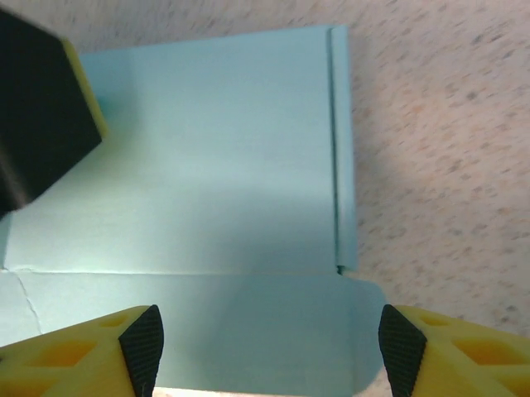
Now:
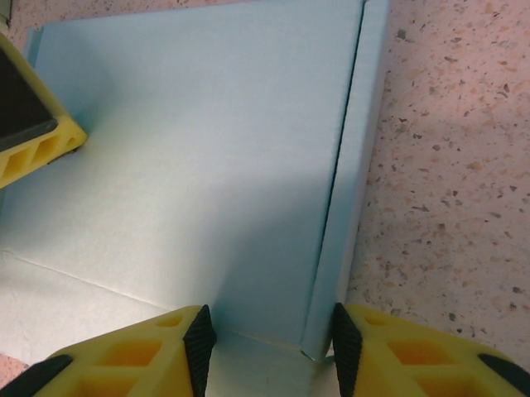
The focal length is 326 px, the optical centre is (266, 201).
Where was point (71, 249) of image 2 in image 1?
[164, 183]
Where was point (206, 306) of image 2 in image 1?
on the gripper
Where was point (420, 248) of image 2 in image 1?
[448, 261]
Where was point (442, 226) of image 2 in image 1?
[469, 249]
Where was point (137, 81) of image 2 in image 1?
[265, 57]
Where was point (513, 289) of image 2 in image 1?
[509, 307]
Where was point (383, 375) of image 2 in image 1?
on the gripper
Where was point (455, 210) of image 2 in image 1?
[481, 239]
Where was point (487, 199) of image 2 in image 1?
[506, 238]
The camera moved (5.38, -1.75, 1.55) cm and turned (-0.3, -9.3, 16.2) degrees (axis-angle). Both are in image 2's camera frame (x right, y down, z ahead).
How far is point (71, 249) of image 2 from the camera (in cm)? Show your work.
Same point in image 1: (164, 183)
Lens distortion: small
Corrected for the turn = (164, 183) rotated by (0.3, 9.3, -16.2) degrees = (218, 203)
Shift in x = 218 - 71 = 147 px
Pixels from centre = 218 - 266 = -48 px
Depth = (focal length * move right - pixels from centre * move ahead) / shift = (326 * 5.38 - (-48) * 1.55) / 147 = (1753.88 - (-74.4)) / 147 = 1828.28 / 147 = 12.4 cm
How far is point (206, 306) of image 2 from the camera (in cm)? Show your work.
Same point in image 1: it moves with the camera, so can't triangulate
Depth ~ 8.8 cm
